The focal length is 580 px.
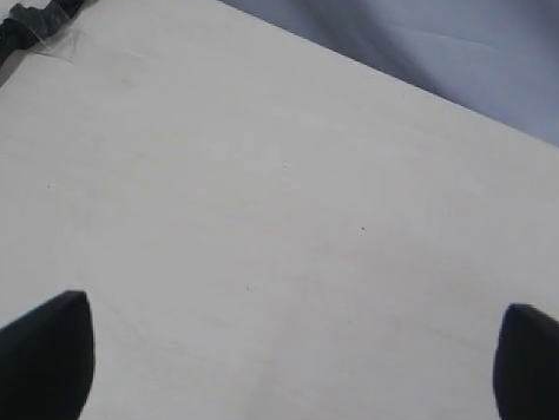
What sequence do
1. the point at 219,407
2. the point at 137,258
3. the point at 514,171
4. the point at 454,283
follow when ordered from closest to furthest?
1. the point at 219,407
2. the point at 137,258
3. the point at 454,283
4. the point at 514,171

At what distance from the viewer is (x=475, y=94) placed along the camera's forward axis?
2.383 feet

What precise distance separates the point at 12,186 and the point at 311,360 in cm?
20.7

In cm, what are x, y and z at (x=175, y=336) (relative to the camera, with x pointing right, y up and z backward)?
(-5.8, -7.1, -32.8)

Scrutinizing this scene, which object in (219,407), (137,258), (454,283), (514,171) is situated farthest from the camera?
(514,171)

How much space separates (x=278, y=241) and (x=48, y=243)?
0.452ft

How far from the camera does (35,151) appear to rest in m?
0.369

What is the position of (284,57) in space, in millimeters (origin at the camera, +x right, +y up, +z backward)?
(4, 123, -463)

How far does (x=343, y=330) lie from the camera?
352 mm

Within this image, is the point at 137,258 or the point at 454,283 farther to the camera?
the point at 454,283

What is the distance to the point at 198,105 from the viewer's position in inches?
16.44

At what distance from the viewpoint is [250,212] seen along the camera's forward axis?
38.1cm

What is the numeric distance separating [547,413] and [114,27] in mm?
415

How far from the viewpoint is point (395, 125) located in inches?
17.72

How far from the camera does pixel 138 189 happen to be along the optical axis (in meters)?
0.371

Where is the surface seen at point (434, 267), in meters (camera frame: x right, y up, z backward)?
(0.104, -0.038, -0.390)

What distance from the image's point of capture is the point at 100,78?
41.1cm

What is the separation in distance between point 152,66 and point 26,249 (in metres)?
0.166

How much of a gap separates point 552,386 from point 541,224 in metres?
0.363

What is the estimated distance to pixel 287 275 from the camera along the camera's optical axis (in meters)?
0.363

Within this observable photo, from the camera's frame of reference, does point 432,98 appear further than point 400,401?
Yes

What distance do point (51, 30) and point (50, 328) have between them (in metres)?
0.363

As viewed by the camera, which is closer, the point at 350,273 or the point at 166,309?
the point at 166,309
